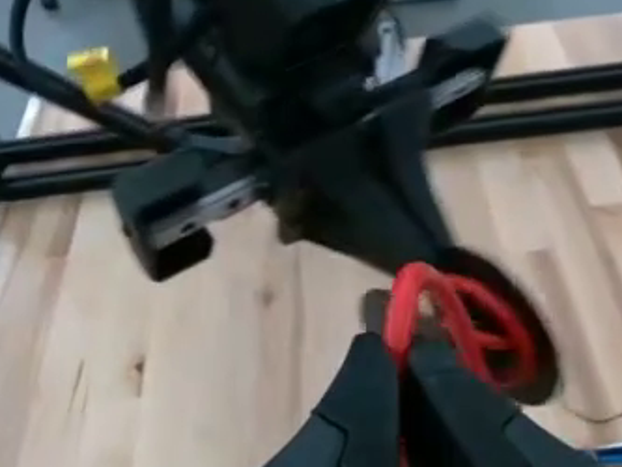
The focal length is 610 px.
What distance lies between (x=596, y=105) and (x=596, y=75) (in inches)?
1.57

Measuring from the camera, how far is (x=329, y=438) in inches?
2.62

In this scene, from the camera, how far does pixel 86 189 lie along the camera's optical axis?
624 mm

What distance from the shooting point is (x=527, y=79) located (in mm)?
621

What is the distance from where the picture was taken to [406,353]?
0.094 meters

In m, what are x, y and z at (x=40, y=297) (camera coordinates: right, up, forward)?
(-0.242, -0.058, 0.546)

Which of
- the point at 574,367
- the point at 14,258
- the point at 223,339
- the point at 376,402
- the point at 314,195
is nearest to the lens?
the point at 376,402

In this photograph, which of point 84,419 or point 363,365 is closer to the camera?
point 363,365

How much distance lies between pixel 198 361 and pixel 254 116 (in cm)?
29.8

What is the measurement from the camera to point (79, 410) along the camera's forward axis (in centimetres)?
47.1

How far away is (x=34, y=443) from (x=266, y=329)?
0.642 ft

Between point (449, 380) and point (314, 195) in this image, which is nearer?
point (449, 380)

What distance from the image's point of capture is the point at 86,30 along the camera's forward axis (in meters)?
2.322

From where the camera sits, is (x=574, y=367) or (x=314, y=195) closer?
(x=314, y=195)

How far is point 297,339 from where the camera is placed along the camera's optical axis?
486mm

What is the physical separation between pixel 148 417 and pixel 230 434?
0.067m

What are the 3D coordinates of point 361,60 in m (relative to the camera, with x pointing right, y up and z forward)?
(0.020, 0.069, 0.245)

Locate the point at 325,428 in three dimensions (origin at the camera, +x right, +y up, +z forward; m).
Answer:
(0.002, -0.023, 0.069)

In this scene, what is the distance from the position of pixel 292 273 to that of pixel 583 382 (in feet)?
0.817

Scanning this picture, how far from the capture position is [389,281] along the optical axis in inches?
20.03

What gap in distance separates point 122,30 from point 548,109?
6.672 ft

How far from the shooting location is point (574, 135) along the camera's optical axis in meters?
0.590

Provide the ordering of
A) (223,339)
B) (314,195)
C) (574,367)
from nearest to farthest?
(314,195) < (574,367) < (223,339)
